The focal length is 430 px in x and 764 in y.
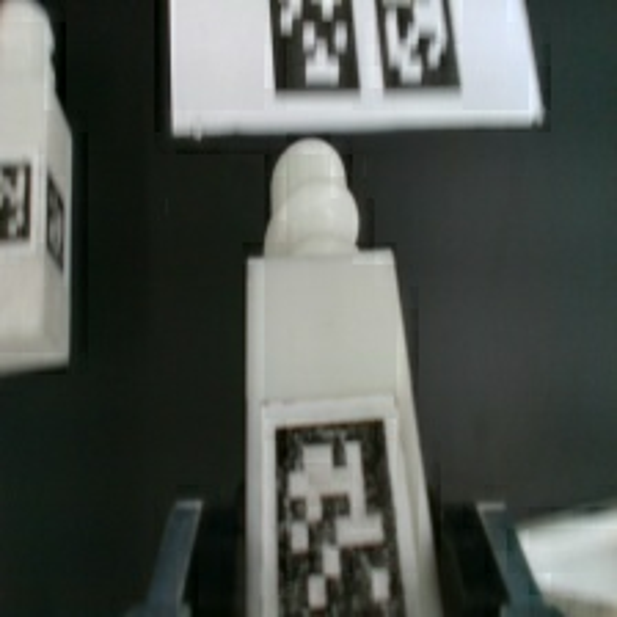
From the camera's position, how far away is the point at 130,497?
0.185m

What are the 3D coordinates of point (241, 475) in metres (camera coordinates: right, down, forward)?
(-0.032, 0.043, 0.195)

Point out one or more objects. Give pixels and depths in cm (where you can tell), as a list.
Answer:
- marker board [345,61]: 23.6 cm
- white leg [331,331]

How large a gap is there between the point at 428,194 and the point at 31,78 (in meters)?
0.187

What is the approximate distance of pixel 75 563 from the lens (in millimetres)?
178

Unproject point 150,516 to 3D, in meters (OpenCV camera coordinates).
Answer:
(-0.069, 0.051, 0.185)

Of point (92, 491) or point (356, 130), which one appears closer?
point (92, 491)

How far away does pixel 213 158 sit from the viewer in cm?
21.4

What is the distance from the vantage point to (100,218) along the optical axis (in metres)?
0.200

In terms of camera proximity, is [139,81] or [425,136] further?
[425,136]

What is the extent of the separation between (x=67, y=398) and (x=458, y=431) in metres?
0.180

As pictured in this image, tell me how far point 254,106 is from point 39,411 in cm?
12.5

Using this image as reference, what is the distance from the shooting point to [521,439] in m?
0.221

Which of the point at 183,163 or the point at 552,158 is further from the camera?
the point at 552,158

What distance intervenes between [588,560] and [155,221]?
229mm

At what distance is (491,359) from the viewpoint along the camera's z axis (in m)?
0.225

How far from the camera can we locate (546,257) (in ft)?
0.791

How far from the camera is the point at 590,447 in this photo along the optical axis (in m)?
0.228
